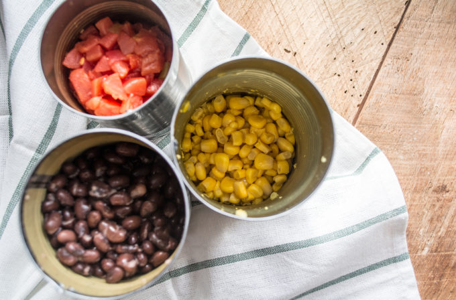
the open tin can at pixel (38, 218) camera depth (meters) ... 0.226
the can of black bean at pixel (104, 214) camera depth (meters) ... 0.231
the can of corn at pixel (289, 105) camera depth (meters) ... 0.249
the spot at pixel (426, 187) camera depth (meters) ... 0.294
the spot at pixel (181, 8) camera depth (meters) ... 0.273
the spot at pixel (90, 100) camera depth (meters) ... 0.235
